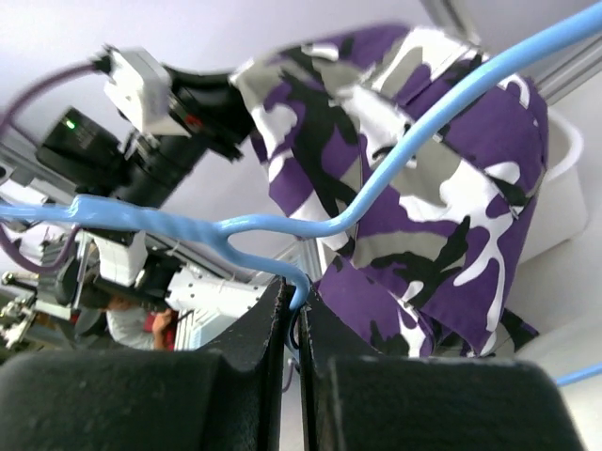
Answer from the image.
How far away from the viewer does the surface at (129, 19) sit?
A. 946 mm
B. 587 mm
B.
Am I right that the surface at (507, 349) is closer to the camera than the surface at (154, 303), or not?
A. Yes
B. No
A.
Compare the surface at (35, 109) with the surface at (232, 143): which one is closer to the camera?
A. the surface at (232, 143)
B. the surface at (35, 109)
A.
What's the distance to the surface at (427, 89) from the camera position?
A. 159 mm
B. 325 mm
B.
